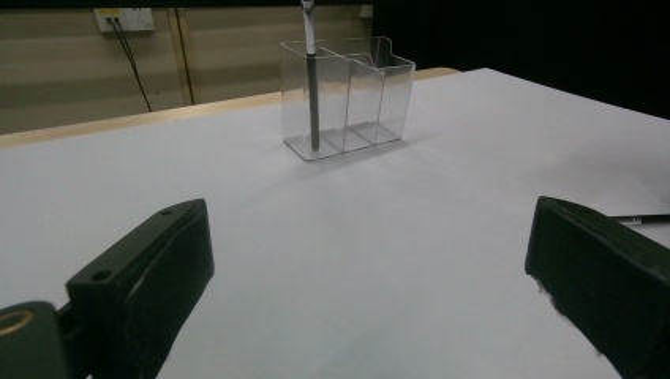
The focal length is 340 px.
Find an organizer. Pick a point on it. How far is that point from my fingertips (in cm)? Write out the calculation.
Where the fingertips would meet: pixel (366, 209), depth ≈ 11.2 cm
Organizer: pixel (364, 75), depth ≈ 31.6 cm
Ahead = object depth − fingertip depth = 31.6 − 11.2 = 20.4 cm
Right of the fingertips ≈ 1.7 cm
Down from the fingertips ≈ -11.2 cm
Straight-line distance = √(ahead² + right² + down²) = √(20.4² + 1.7² + (-11.2)²) = 23.3 cm
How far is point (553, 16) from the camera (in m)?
0.995
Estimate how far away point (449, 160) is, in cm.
35.9
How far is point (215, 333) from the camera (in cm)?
18.1
